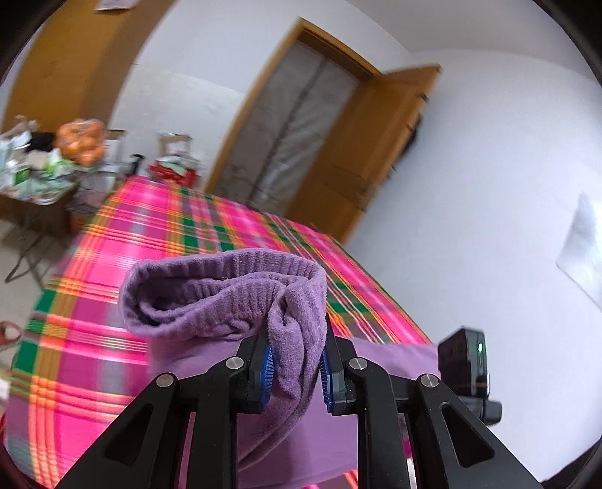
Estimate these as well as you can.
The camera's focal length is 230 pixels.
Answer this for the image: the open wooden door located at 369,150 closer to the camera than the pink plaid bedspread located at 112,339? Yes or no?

no

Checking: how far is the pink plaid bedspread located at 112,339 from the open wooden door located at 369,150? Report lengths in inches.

approx. 61.0 in

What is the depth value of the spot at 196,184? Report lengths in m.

approx. 1.585 m

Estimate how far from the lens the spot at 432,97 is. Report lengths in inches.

approx. 45.7 in

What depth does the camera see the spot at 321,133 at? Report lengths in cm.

approx. 197.9 cm

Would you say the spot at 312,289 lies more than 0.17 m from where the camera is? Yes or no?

no

